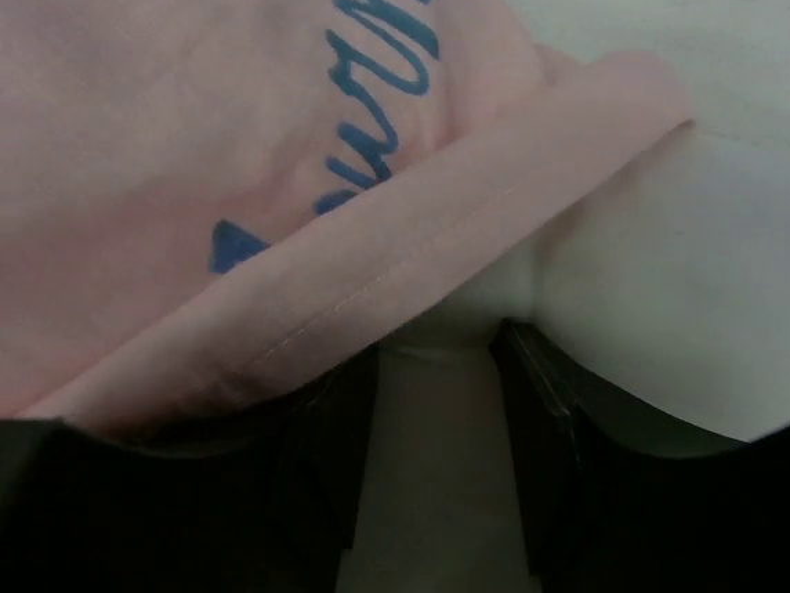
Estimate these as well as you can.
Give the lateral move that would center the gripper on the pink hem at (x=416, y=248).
Should be 0.2cm to the left.
